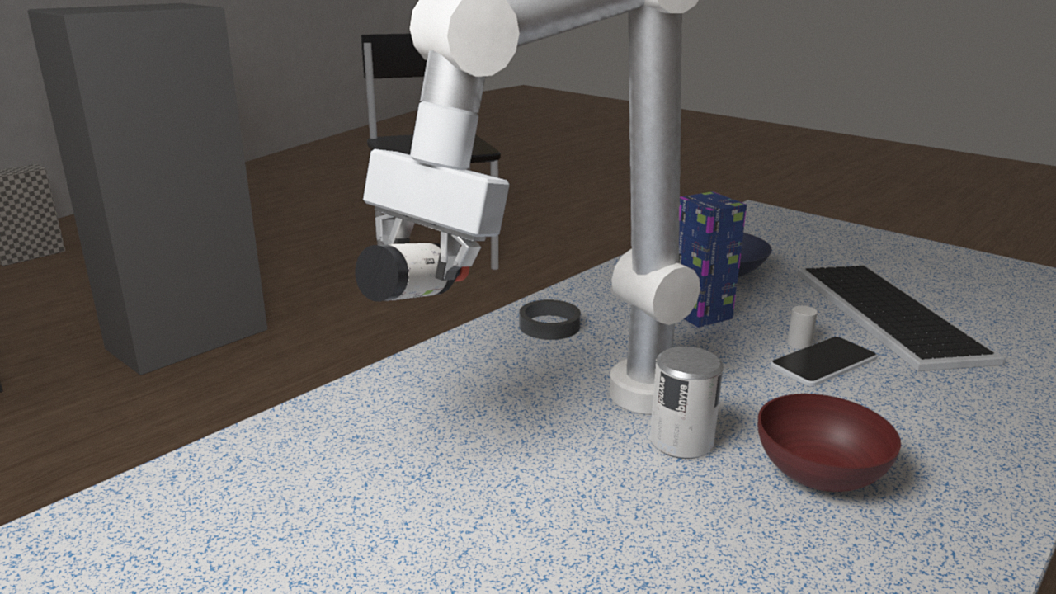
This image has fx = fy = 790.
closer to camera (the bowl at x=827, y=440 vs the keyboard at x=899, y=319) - the bowl
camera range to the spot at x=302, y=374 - 8 feet
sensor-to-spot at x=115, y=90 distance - 7 feet
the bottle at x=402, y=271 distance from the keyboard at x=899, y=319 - 3 feet
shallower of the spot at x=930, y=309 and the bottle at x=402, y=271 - the bottle at x=402, y=271
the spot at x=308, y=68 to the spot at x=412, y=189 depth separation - 14 feet
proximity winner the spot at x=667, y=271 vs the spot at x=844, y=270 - the spot at x=667, y=271
